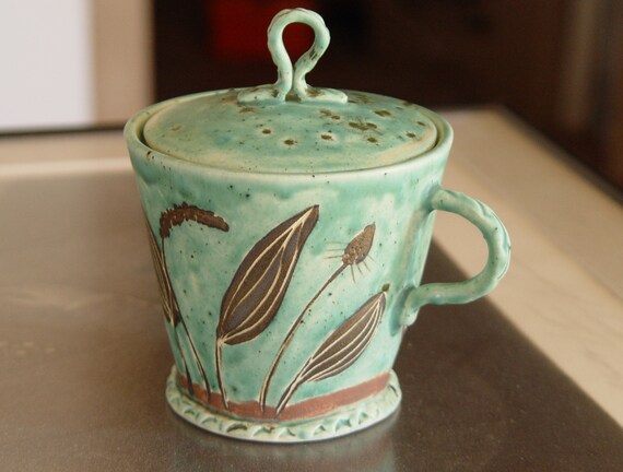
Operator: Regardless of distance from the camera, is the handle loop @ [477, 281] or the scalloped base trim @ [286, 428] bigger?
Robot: The scalloped base trim.
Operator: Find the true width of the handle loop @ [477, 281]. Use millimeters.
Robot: 29 mm.
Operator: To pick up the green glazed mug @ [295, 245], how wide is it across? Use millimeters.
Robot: 105 mm.
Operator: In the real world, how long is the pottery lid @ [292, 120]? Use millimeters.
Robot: 83 mm.
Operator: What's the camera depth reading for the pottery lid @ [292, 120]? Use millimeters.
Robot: 495 mm.
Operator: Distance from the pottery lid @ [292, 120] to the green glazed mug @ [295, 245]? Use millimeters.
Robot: 38 mm.
